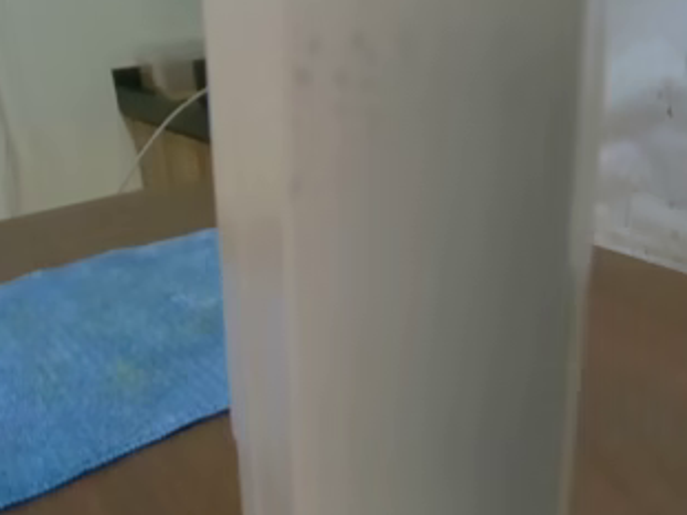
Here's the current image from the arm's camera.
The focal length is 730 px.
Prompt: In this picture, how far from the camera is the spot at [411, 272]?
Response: The camera sees the spot at [411, 272] at a depth of 5 cm.

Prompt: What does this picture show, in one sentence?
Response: A close-up, blurry pale upright object blocks the middle of a view of a brown surface with a blue cloth on it.

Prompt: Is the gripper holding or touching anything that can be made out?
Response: Nothing can be clearly made out.

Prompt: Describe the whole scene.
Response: A large, blurry, off-white upright shape fills the middle of the view, very near the camera. A blue fabric piece lies on a brown surface to the left, partly hidden behind it. In the background there are pale walls, a dark and tan object with a thin white cord near it, and a whitish area with dark marks at the right.

